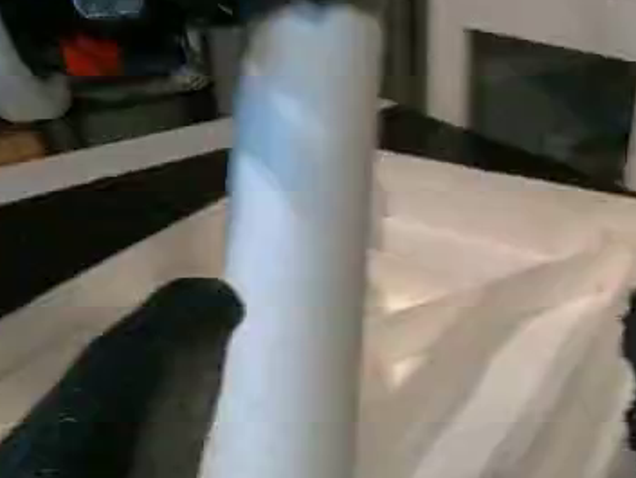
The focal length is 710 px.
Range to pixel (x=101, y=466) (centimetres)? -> Approximately 6.5 cm.
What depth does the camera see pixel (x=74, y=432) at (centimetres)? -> Approximately 6.6 cm.
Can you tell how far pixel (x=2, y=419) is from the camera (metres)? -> Approximately 0.372 m.
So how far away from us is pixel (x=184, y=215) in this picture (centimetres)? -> Approximately 66.3 cm.
